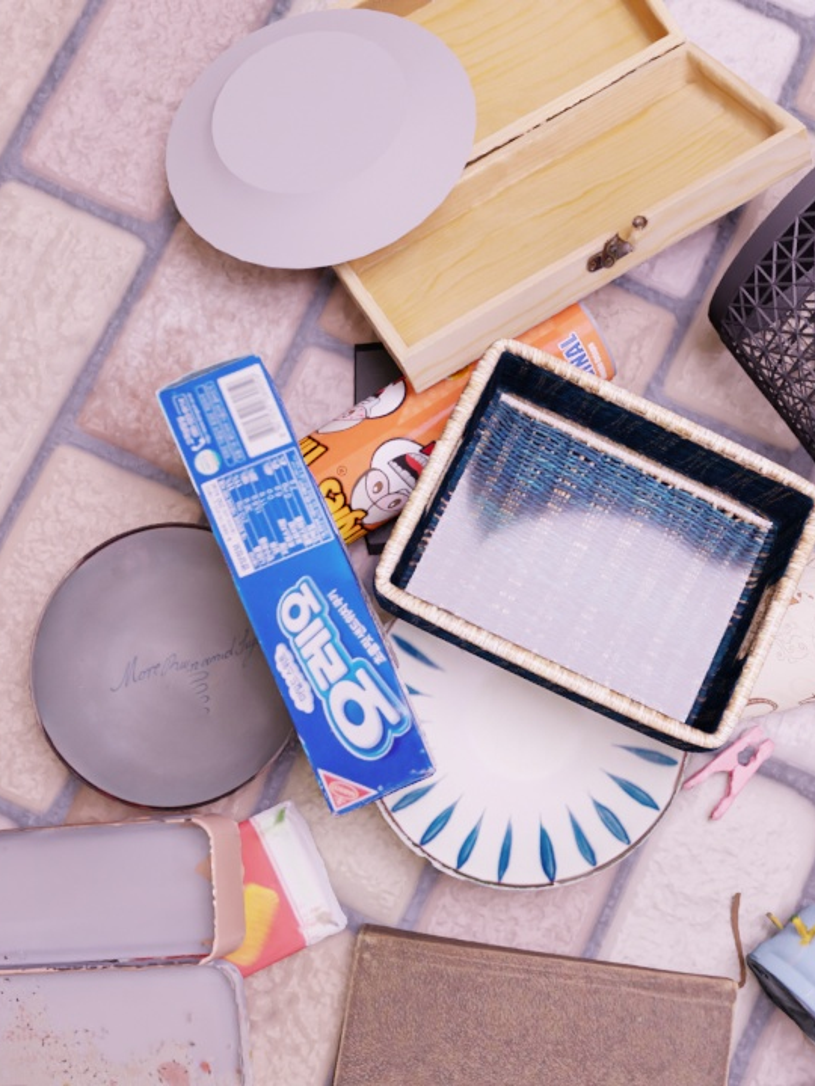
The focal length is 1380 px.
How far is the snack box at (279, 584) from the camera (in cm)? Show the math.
Edge pixels: (205, 369), (387, 796)
Real size across the line of sight ≈ 23.1 cm
Apparent size = √((387 - 205)² + (796 - 369)²) = 464 px
Distance from the camera = focal length · real size / apparent size = 1380 · 23.1 / 464 = 68.7 cm
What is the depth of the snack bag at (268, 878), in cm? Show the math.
Edge pixels: (226, 820), (283, 959)
Real size across the line of sight ≈ 8.1 cm
Apparent size = √((283 - 226)² + (959 - 820)²) = 150 px
Distance from the camera = focal length · real size / apparent size = 1380 · 8.1 / 150 = 74.5 cm
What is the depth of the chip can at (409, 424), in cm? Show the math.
Edge pixels: (322, 494), (593, 320)
Real size across the line of sight ≈ 17.7 cm
Apparent size = √((593 - 322)² + (494 - 320)²) = 322 px
Distance from the camera = focal length · real size / apparent size = 1380 · 17.7 / 322 = 75.9 cm
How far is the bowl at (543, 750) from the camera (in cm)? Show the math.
Edge pixels: (387, 633), (680, 770)
Real size across the line of sight ≈ 17.6 cm
Apparent size = √((680 - 387)² + (770 - 633)²) = 323 px
Distance from the camera = focal length · real size / apparent size = 1380 · 17.6 / 323 = 75.2 cm
